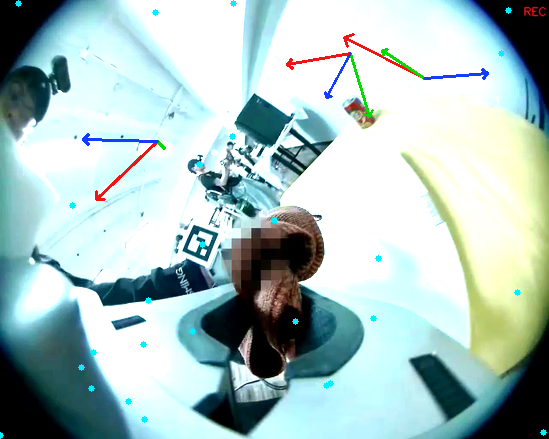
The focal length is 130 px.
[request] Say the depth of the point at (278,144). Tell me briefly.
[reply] The estimated depth of the point at (278,144) from the camera is 1.27 metres.
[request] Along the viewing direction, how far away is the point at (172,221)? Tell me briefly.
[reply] From the viewpoint of this photo, the point at (172,221) is 4.32 metres away.
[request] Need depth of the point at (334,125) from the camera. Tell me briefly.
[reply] The point at (334,125) appears at a camera distance of 1.27 metres.
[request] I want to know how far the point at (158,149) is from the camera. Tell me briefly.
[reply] The estimated depth of the point at (158,149) from the camera is 2.35 metres.
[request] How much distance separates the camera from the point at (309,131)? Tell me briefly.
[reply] In camera coordinates, the point at (309,131) has a depth of 1.79 metres.
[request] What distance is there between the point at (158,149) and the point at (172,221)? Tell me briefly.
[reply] The distance from the point at (158,149) to the point at (172,221) is 2.90 metres.
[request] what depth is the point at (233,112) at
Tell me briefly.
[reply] In this image, the depth of the point at (233,112) is roughly 2.48 metres.
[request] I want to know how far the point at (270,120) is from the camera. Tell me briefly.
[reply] In this image, the depth of the point at (270,120) is roughly 1.20 metres.
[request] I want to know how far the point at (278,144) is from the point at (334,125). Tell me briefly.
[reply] The distance separating the point at (278,144) and the point at (334,125) is roughly 0.74 metres.
